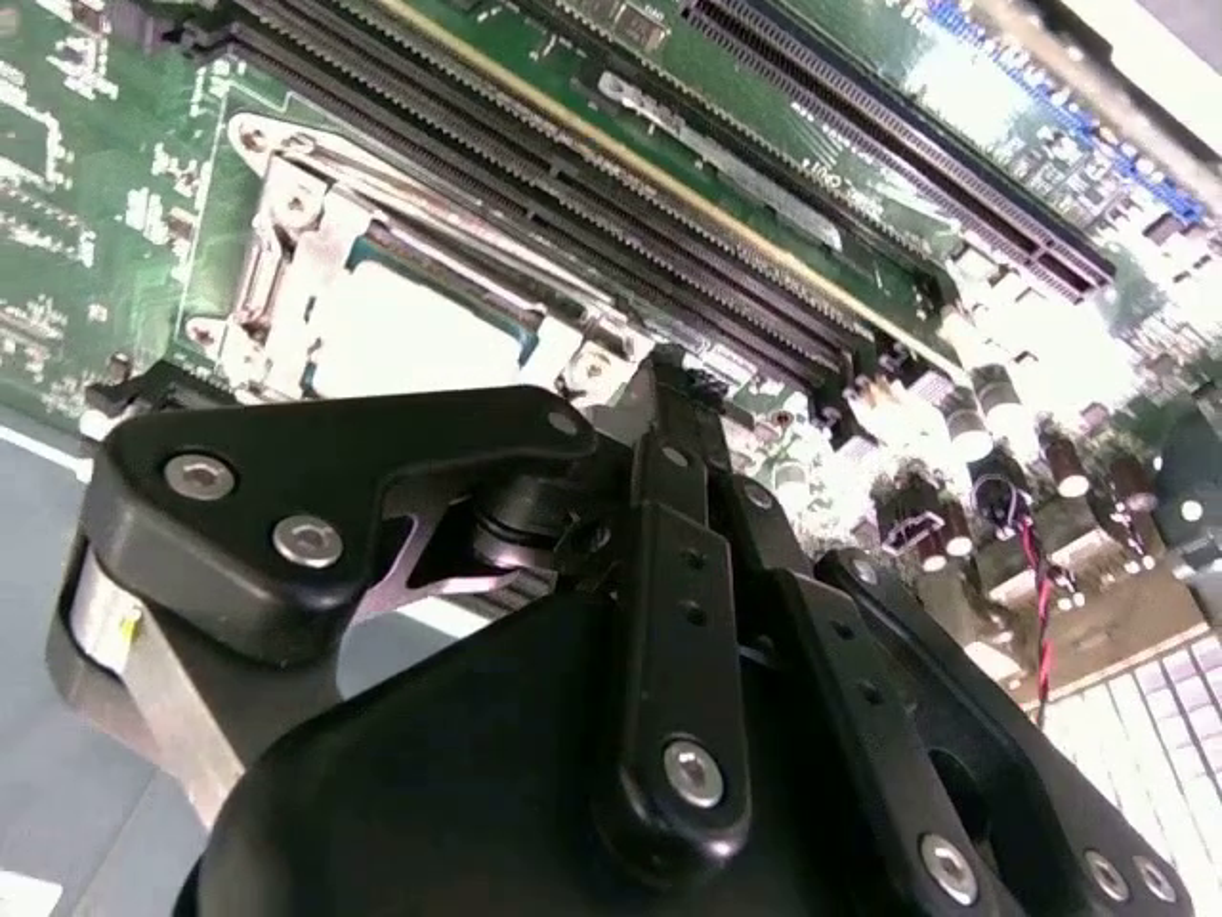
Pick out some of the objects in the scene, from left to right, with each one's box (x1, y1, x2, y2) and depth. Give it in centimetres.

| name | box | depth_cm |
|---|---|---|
| green motherboard | [0, 0, 1220, 439] | 16.2 |
| green RAM module | [340, 0, 960, 373] | 13.1 |
| red and black wire | [1020, 516, 1056, 730] | 16.2 |

